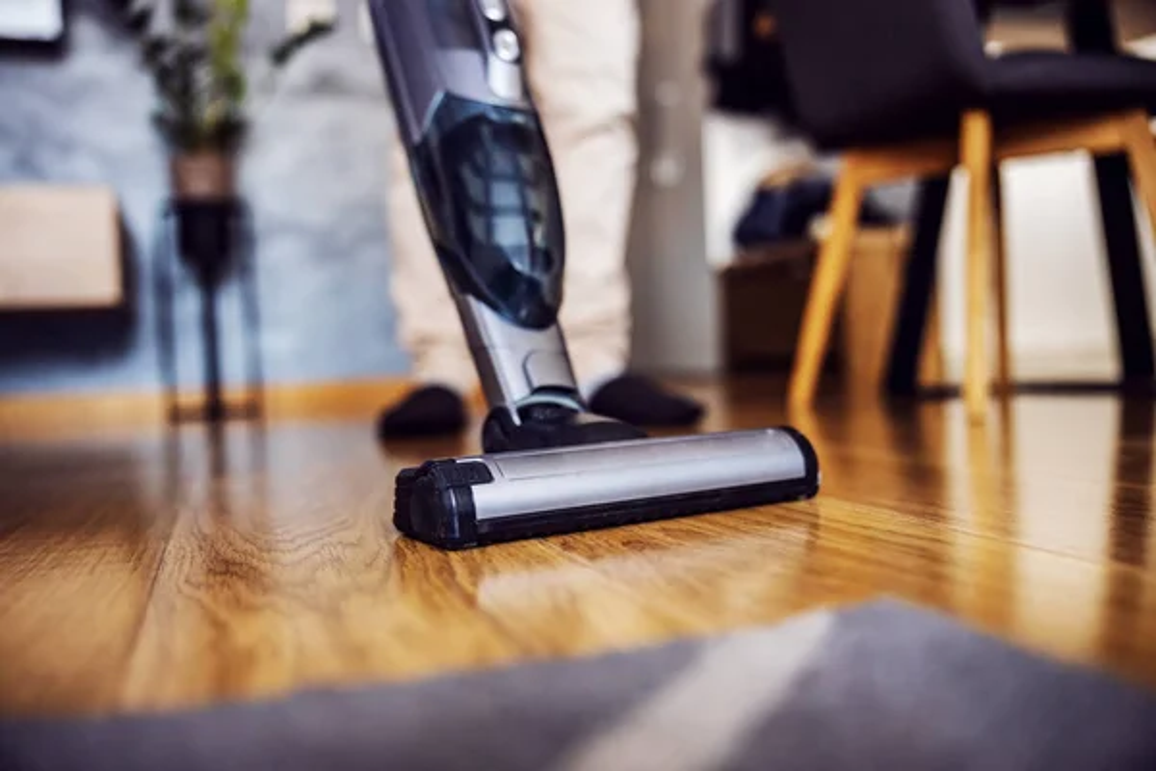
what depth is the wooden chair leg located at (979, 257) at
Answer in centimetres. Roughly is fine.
215

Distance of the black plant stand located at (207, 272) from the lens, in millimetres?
3234

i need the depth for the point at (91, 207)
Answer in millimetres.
3156

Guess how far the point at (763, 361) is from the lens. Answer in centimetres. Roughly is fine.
401

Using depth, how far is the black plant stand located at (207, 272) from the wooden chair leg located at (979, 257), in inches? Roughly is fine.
66

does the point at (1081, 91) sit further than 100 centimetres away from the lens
Yes.

